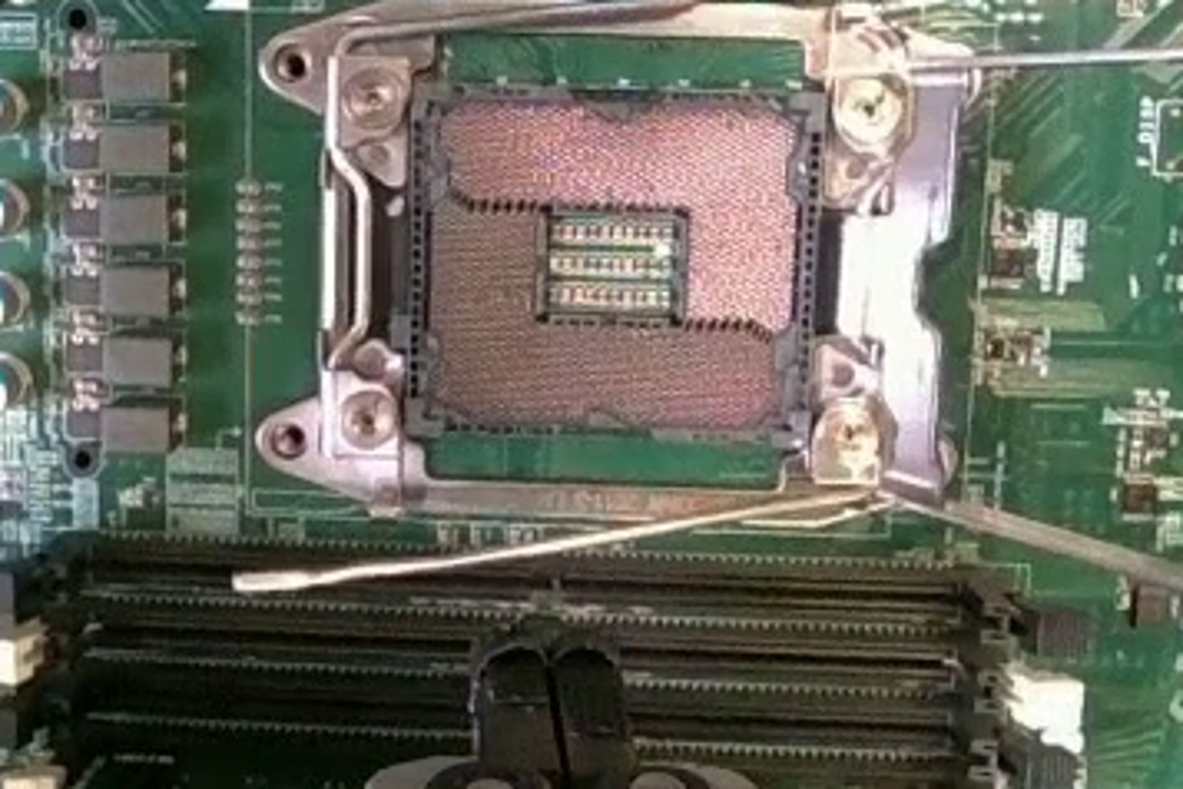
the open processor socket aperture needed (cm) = 8.4
